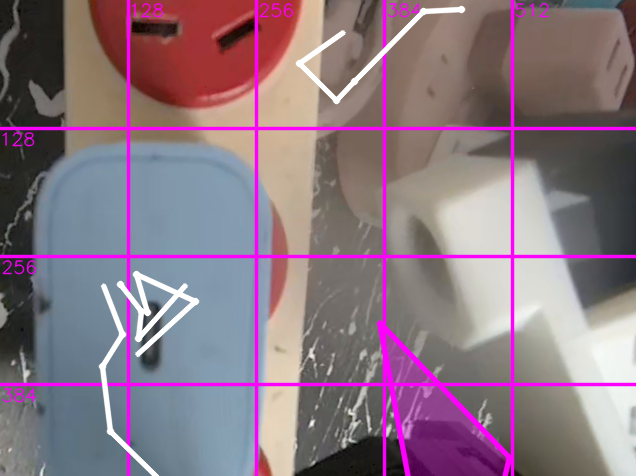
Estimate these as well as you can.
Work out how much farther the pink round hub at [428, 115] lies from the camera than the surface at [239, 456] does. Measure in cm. 19.3
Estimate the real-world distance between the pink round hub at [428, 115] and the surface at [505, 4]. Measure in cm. 5.8
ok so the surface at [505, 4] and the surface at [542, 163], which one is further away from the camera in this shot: surface at [505, 4]
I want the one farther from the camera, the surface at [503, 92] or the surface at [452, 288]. surface at [503, 92]
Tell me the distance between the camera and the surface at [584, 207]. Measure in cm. 14.2
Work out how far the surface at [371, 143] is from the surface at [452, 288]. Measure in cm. 14.0
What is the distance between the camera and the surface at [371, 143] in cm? 26.9
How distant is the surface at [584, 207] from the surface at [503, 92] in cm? 14.8
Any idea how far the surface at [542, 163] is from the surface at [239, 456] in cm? 8.5
